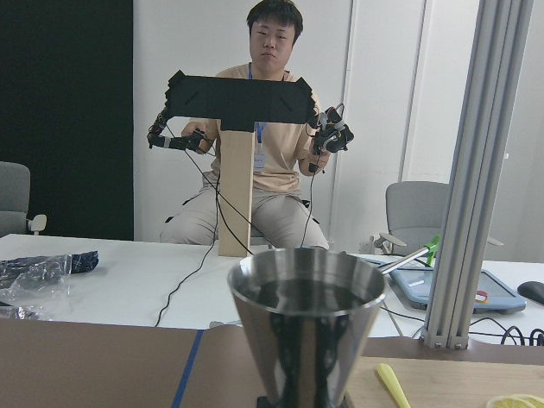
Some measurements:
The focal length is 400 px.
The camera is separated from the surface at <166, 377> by 21.3 inches.
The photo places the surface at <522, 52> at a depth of 20.9 inches.
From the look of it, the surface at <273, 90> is 45.2 inches from the camera.
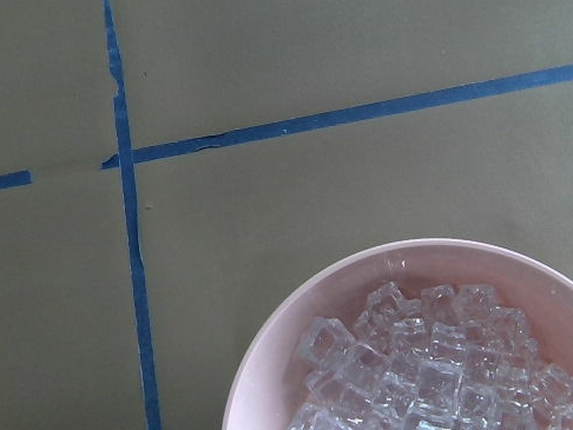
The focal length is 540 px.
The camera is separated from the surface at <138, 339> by 14.8 inches.
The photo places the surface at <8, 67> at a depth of 16.3 inches.
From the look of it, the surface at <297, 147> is 14.5 inches from the camera.
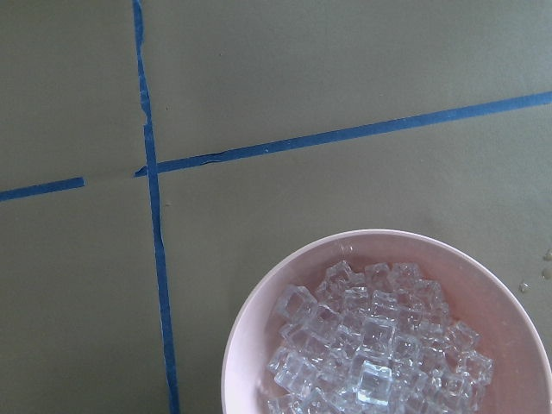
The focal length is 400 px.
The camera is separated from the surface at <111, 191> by 15.5 inches.
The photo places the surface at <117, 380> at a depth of 14.6 inches.
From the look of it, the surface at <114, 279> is 15.1 inches from the camera.
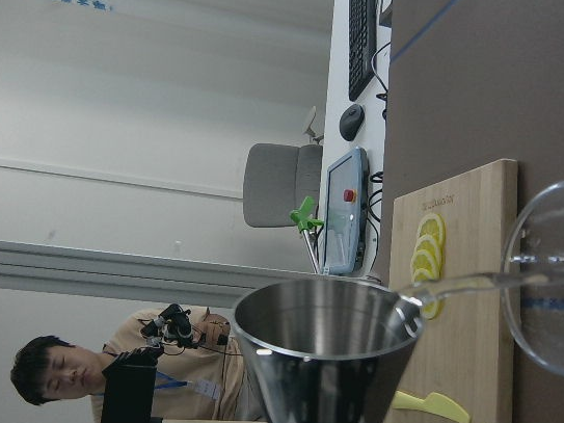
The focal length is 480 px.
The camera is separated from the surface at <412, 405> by 22.1 inches.
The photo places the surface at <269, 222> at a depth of 87.8 inches.
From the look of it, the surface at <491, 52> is 21.3 inches from the camera.
